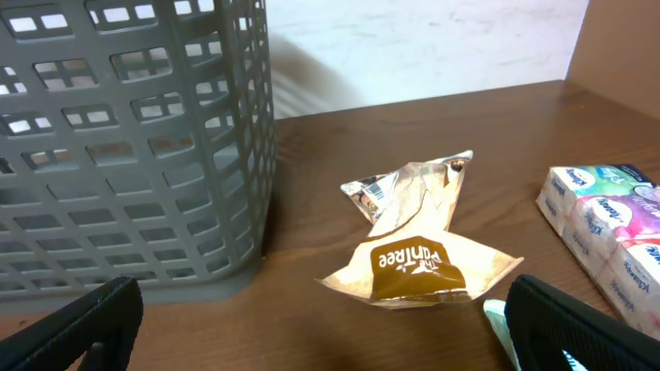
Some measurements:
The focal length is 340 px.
Q: depth check: the surface at x=547, y=182 beyond the surface at x=425, y=123? Format: JSON
A: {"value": false}
